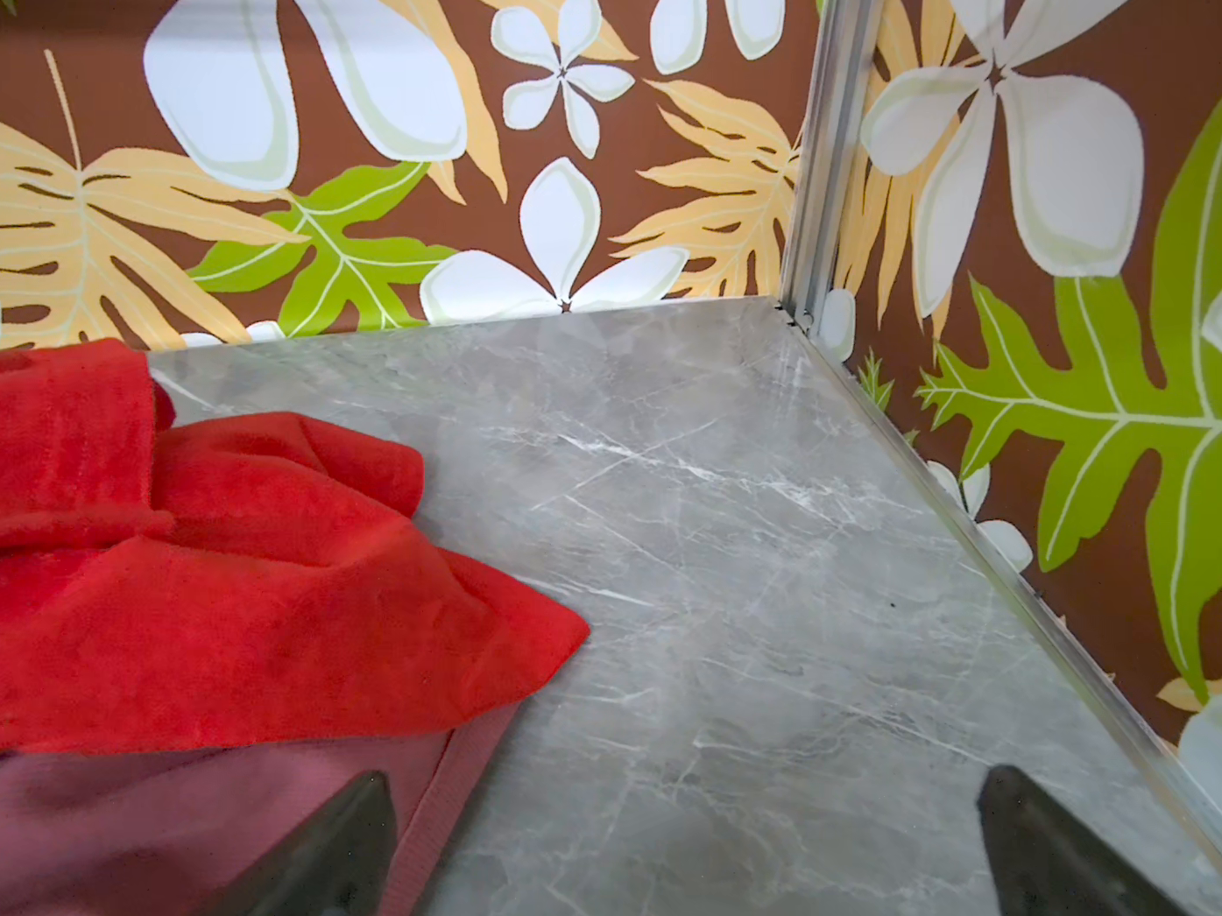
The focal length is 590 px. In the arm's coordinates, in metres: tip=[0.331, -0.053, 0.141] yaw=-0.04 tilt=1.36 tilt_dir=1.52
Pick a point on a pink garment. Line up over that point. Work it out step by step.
Pink garment: at (21, 867)
Where the gripper would land: below the picture
Offset right in the picture ≈ -0.121 m
Offset up in the picture ≈ 0.000 m
Picture right, in the arm's axes = (cos(yaw), sin(yaw)) = (cos(-0.04), sin(-0.04)) = (0.999, -0.040)
Picture up, in the arm's axes = (-sin(yaw), cos(yaw)) = (0.040, 0.999)
Move = offset right · picture right + offset up · picture up = -0.121 · (0.999, -0.040) + 0.000 · (0.040, 0.999) = (-0.121, 0.005) m
New position = tip + move = (0.331, -0.053) + (-0.121, 0.005) = (0.210, -0.048) m
Length of the move = √((-0.121)² + 0.005²) = 0.121 m
Lined up before moving (within 0.02 m)? 0.121 ≥ 0.02, so no
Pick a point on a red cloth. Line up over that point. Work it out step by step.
Red cloth: at (115, 586)
Where the gripper would land: below the picture
Offset right in the picture ≈ -0.125 m
Offset up in the picture ≈ 0.045 m
Picture right, in the arm's axes = (cos(yaw), sin(yaw)) = (cos(-0.04), sin(-0.04)) = (0.999, -0.040)
Picture up, in the arm's axes = (-sin(yaw), cos(yaw)) = (0.040, 0.999)
Move = offset right · picture right + offset up · picture up = -0.125 · (0.999, -0.040) + 0.045 · (0.040, 0.999) = (-0.123, 0.050) m
New position = tip + move = (0.331, -0.053) + (-0.123, 0.050) = (0.208, -0.003) m
Length of the move = √((-0.123)² + 0.050²) = 0.133 m
Lined up before moving (within 0.02 m)? 0.133 ≥ 0.02, so no
